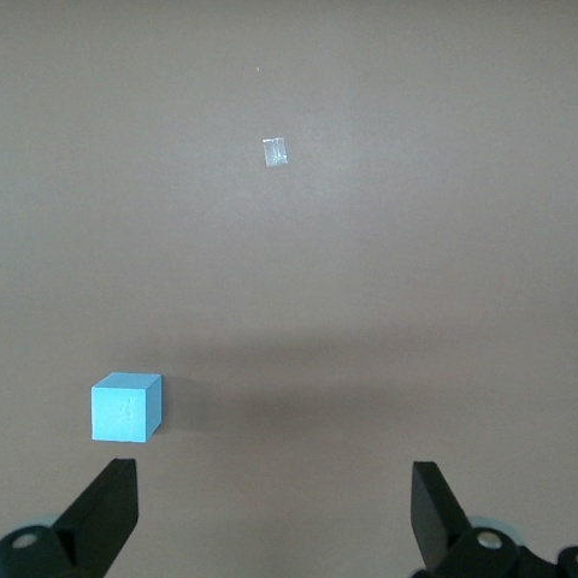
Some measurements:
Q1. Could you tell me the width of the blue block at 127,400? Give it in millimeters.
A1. 76 millimeters

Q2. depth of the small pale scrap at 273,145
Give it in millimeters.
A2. 523 millimeters

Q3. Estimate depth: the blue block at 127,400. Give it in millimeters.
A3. 508 millimeters

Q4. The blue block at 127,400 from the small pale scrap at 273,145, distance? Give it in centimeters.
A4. 32.6 centimeters

